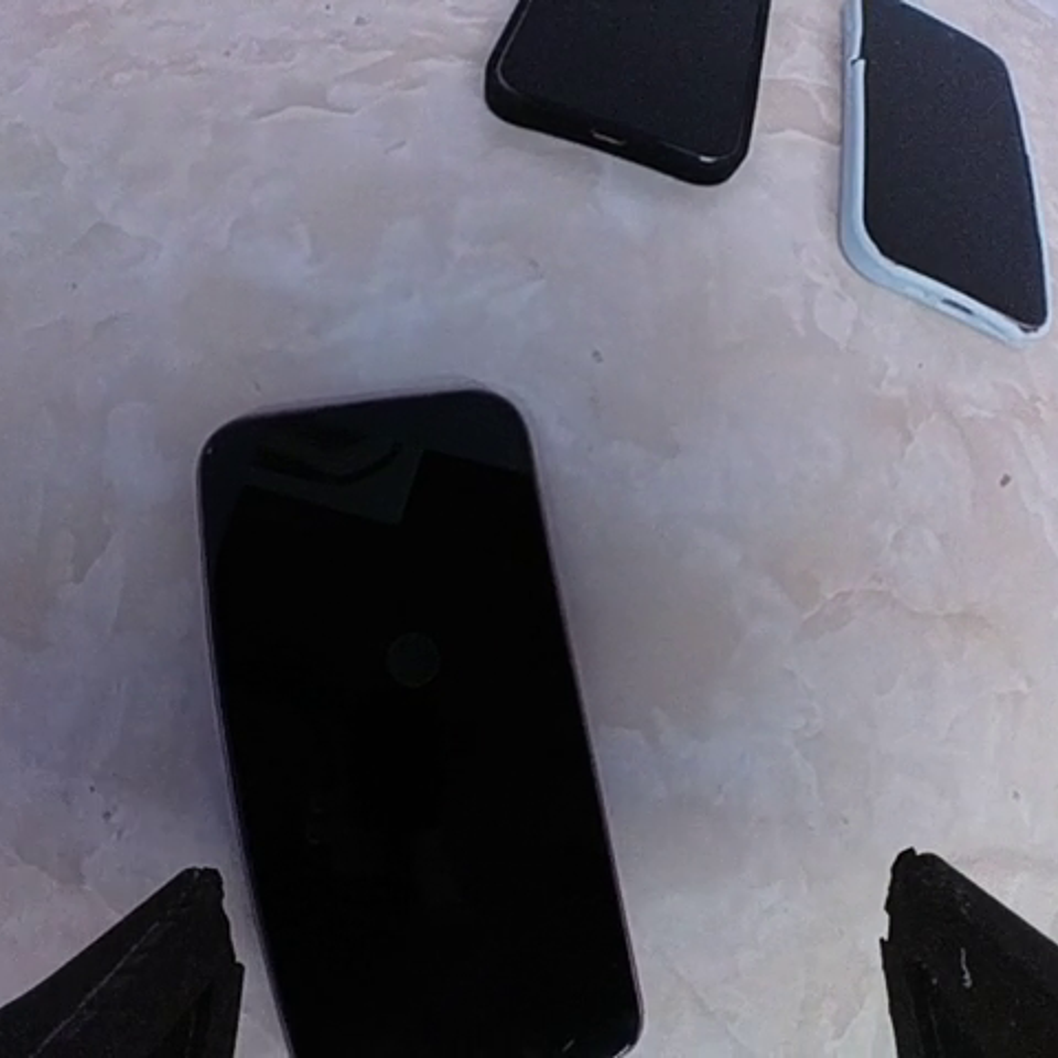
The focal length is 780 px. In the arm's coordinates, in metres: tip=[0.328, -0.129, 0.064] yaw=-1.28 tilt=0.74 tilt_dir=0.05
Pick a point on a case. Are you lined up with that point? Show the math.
Case: at (975, 225)
Going straight down, the gripper lands at: (504, 860)
Gap right in the picture ≈ 0.146 m
Gap up in the picture ≈ 0.165 m
Picture right, in the arm's axes = (cos(yaw), sin(yaw)) = (cos(-1.28), sin(-1.28)) = (0.287, -0.958)
Picture up, in the arm's axes = (-sin(yaw), cos(yaw)) = (0.958, 0.287)
Move = gap right × picture right + gap up × picture up = 0.146 × (0.287, -0.958) + 0.165 × (0.958, 0.287) = (0.200, -0.093) m
Target = tip + move = (0.328, -0.129) + (0.200, -0.093) = (0.528, -0.222) m
Length of the move = √(0.200² + (-0.093)²) = 0.221 m
Lined up (within 0.02 m)? 0.221 ≥ 0.02, so no
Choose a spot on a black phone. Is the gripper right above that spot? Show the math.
Black phone: at (646, 82)
Going straight down, the gripper lands at: (504, 860)
Gap right in the picture ≈ 0.040 m
Gap up in the picture ≈ 0.195 m
Picture right, in the arm's axes = (cos(yaw), sin(yaw)) = (cos(-1.28), sin(-1.28)) = (0.287, -0.958)
Picture up, in the arm's axes = (-sin(yaw), cos(yaw)) = (0.958, 0.287)
Move = gap right × picture right + gap up × picture up = 0.040 × (0.287, -0.958) + 0.195 × (0.958, 0.287) = (0.198, 0.018) m
Target = tip + move = (0.328, -0.129) + (0.198, 0.018) = (0.526, -0.111) m
Length of the move = √(0.198² + 0.018²) = 0.199 m
Lined up (within 0.02 m)? 0.199 ≥ 0.02, so no
